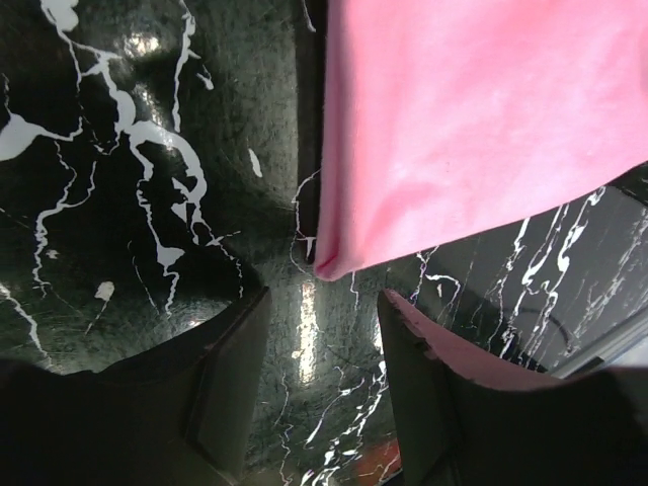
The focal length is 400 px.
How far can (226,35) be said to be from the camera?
0.10 meters

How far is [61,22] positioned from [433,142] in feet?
0.37

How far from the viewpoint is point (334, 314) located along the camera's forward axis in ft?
0.60

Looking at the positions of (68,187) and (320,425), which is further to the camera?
(320,425)

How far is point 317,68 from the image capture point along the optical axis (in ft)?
0.39

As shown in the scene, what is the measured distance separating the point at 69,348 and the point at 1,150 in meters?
0.06

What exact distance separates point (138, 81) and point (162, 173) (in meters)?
0.02

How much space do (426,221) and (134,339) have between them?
0.12 metres

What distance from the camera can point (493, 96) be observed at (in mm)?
144

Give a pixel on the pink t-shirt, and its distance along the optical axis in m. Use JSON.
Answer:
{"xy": [476, 122], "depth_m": 0.146}

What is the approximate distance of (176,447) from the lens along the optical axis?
64 mm

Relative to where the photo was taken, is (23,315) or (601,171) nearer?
(23,315)

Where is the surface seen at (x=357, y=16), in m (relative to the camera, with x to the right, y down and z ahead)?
(0.009, -0.063, 0.107)

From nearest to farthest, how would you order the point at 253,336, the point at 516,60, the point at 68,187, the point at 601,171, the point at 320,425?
the point at 68,187
the point at 253,336
the point at 516,60
the point at 601,171
the point at 320,425

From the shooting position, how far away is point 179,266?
0.13 meters

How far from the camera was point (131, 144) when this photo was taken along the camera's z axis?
10.2 cm

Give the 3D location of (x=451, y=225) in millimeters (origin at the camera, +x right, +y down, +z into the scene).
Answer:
(54, -9, 169)

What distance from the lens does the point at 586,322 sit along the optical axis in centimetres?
42.4
